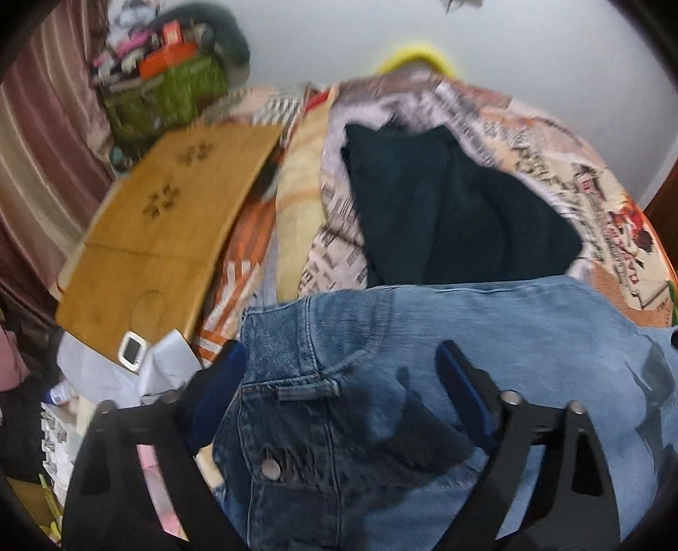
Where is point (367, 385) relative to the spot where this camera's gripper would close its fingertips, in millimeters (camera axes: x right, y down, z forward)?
(17, 34, 20)

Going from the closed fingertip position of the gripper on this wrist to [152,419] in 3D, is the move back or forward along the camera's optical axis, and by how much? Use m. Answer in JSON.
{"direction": "back", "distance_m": 0.077}

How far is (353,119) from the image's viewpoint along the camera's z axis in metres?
0.394

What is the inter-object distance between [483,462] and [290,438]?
0.423 feet

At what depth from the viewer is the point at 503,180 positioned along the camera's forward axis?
9.85 inches

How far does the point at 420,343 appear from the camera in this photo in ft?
0.523

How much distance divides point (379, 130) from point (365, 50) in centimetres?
105.0

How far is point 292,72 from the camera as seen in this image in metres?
1.039

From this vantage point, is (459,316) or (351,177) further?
(351,177)

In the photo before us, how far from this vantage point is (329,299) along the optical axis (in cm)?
21.4

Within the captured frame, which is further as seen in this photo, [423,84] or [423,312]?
[423,84]

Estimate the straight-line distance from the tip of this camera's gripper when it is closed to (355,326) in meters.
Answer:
0.052

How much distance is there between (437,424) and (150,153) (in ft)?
2.314

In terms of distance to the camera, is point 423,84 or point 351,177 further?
point 423,84

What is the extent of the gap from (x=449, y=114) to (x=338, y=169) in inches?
10.77

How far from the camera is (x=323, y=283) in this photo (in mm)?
264

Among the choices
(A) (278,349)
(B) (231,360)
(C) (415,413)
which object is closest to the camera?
(B) (231,360)

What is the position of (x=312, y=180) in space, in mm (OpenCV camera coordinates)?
(-37, -124, 330)

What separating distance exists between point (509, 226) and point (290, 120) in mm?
531

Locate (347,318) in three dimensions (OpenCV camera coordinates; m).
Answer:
(0.005, 0.033, 0.190)

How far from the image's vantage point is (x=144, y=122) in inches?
32.73

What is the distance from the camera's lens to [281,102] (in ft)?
1.923

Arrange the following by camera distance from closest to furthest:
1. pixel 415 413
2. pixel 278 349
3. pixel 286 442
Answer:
pixel 415 413, pixel 286 442, pixel 278 349

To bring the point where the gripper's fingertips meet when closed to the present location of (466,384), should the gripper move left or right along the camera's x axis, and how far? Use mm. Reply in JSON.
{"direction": "right", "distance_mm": 43}

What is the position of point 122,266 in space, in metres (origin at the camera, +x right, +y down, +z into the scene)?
(-0.333, -0.012, 0.294)

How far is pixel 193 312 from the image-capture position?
27.0 centimetres

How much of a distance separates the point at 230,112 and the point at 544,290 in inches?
30.59
